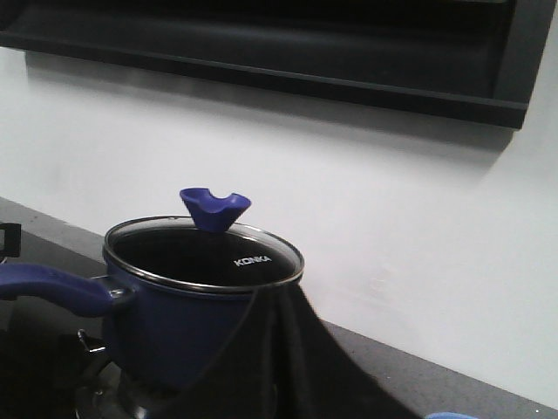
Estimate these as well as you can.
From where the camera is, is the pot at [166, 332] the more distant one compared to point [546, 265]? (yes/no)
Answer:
no
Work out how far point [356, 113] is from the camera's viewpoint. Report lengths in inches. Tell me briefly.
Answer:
Seen from the camera, point [356, 113] lies at a depth of 22.3 inches.
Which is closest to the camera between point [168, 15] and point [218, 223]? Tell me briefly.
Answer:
Point [168, 15] and point [218, 223] differ in depth, and the closer of them is point [218, 223].
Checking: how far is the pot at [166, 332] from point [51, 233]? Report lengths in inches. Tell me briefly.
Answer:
Measured point to point, the pot at [166, 332] and point [51, 233] are 20.5 inches apart.
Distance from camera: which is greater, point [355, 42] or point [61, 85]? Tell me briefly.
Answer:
Between point [355, 42] and point [61, 85], the more distant from the lens is point [61, 85].
